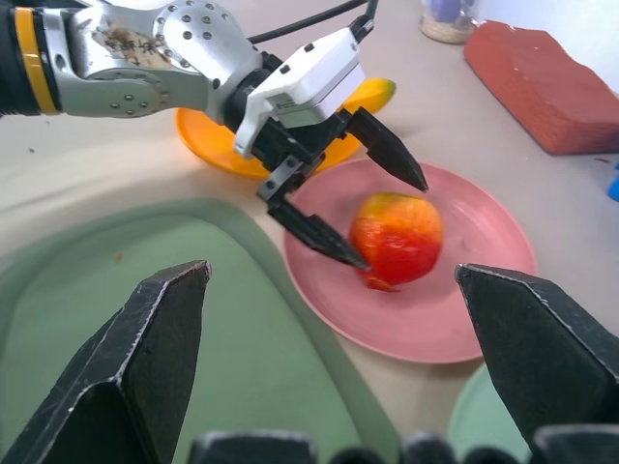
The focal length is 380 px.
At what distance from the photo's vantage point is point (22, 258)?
276 millimetres

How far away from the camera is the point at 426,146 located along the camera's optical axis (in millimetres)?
406

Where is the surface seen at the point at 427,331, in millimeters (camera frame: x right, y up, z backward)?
(83, -67, -259)

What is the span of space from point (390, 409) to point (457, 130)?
0.32 m

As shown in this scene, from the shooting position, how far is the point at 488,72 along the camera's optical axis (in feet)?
1.58

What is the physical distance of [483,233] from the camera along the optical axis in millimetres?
316

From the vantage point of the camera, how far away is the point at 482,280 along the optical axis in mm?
89

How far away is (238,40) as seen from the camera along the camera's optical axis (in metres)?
0.24

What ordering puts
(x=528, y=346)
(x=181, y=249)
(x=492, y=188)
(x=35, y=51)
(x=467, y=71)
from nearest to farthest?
(x=528, y=346) < (x=35, y=51) < (x=181, y=249) < (x=492, y=188) < (x=467, y=71)

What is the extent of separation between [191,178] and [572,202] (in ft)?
1.19

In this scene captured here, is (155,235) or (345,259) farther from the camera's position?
(155,235)

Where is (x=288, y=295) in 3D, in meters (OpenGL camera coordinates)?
(-0.011, -0.046, -0.275)

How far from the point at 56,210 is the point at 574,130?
0.49 m

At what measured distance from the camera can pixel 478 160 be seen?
0.40 meters

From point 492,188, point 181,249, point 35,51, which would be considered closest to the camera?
point 35,51

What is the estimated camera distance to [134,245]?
29.3 cm

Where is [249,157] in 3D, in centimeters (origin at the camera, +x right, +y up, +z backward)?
(-3.6, 4.9, -25.2)

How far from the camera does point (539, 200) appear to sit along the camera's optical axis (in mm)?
367

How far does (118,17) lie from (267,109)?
101 millimetres

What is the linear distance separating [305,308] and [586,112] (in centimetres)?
36.2

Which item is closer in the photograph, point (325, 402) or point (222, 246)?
point (325, 402)

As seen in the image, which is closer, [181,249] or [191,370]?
[191,370]

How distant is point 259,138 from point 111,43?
9.9cm
